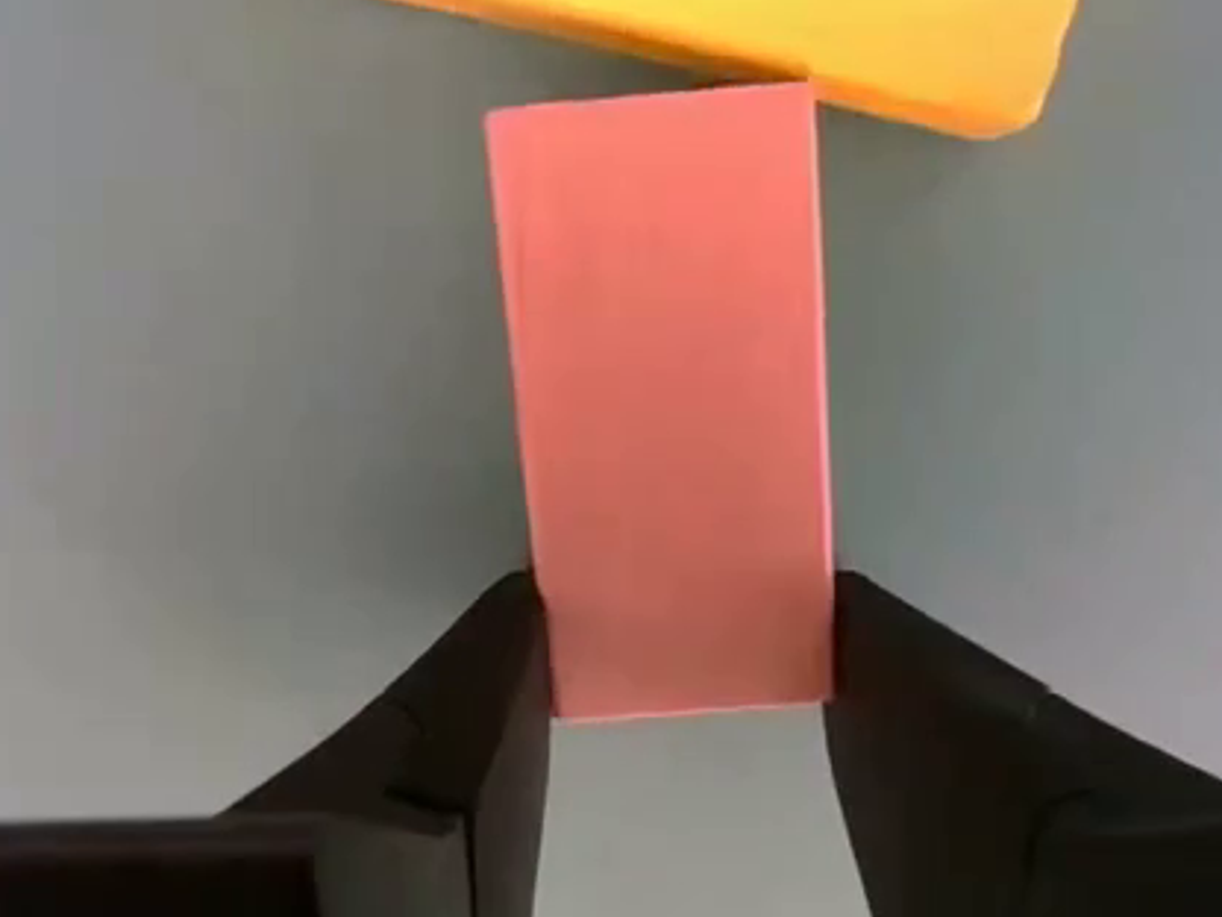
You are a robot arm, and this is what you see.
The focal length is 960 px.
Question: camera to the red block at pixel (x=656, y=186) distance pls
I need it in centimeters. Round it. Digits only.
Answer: 9

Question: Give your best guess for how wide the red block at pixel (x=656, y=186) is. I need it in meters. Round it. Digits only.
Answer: 0.03

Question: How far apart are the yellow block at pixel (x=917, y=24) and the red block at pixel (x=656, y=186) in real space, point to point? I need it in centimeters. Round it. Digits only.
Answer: 3

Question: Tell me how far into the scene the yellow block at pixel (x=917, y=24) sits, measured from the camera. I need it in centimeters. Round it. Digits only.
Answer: 8

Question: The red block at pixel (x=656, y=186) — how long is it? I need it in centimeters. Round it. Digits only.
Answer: 6

